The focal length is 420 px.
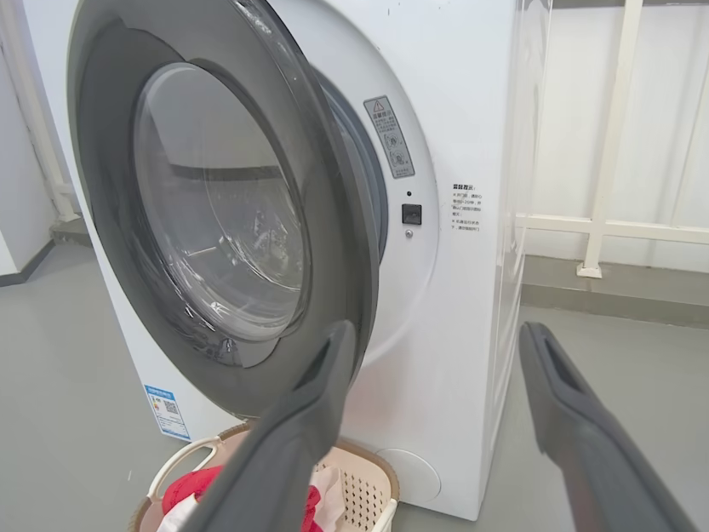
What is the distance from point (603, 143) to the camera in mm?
1060

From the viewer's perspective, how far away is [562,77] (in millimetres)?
1054

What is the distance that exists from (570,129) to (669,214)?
0.372m

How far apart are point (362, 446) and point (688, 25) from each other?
3.959ft

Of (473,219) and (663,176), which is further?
(663,176)

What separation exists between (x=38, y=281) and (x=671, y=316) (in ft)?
6.710

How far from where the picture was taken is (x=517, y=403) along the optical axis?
77.3 cm

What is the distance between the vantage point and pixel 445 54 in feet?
1.165

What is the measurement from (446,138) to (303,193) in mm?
145

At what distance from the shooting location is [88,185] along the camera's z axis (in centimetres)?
56.3

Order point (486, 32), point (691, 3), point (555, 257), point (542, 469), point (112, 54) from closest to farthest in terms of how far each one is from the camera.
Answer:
point (486, 32), point (112, 54), point (542, 469), point (691, 3), point (555, 257)

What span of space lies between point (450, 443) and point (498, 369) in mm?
113

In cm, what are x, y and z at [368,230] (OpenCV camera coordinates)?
(1.0, -2.8, 32.4)

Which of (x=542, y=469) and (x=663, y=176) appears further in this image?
(x=663, y=176)

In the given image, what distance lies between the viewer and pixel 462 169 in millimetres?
385

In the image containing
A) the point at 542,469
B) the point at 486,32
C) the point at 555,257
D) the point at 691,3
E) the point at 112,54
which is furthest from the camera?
the point at 555,257

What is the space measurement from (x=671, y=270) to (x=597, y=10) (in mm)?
787

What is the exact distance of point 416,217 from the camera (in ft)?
1.448

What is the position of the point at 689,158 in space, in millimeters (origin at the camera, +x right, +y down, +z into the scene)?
(874, -284, 971)

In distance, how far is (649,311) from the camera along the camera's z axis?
105.5cm

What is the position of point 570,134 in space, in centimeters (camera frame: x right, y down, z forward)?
(60.0, -37.1, 109.5)

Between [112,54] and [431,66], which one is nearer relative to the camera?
[431,66]

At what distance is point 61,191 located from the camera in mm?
1759
